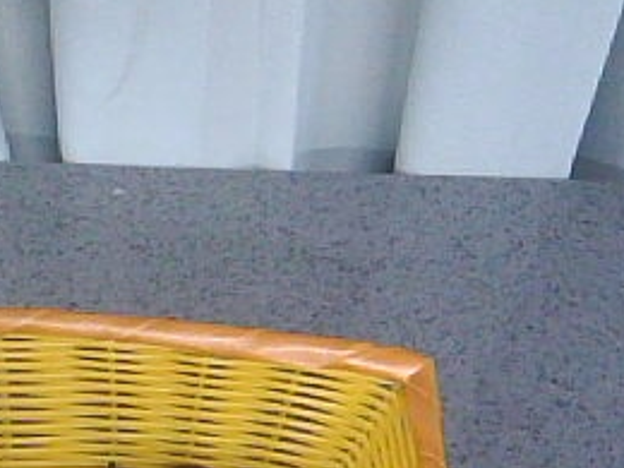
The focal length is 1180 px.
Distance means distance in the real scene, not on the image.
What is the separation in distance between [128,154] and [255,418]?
0.672 ft

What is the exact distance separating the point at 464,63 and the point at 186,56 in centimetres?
13.7

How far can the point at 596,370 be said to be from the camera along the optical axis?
57.5 cm

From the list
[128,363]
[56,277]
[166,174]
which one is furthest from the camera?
[166,174]

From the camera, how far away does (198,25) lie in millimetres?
575

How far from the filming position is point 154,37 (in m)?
0.58

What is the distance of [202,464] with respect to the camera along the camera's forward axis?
1.591ft

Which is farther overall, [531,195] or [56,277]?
[531,195]

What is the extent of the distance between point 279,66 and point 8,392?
221 mm

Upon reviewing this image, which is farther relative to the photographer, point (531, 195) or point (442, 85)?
point (531, 195)

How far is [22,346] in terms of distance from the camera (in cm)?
47.3

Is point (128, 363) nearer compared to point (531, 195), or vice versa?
point (128, 363)

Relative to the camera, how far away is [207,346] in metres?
0.48

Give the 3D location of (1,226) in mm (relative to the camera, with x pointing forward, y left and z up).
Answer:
(597, 159, 4)

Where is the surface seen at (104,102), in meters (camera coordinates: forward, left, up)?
(0.607, 0.107, 0.068)

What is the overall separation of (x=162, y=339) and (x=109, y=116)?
0.18 meters

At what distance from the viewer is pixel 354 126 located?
66.2 centimetres

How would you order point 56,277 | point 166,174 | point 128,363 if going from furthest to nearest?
1. point 166,174
2. point 56,277
3. point 128,363

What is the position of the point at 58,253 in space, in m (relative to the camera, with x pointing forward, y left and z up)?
(0.589, 0.128, -0.009)

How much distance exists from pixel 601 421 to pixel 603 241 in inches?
4.58

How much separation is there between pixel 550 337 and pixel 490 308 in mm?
32

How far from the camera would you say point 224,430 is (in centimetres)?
48.9

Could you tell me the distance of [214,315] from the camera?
573 mm
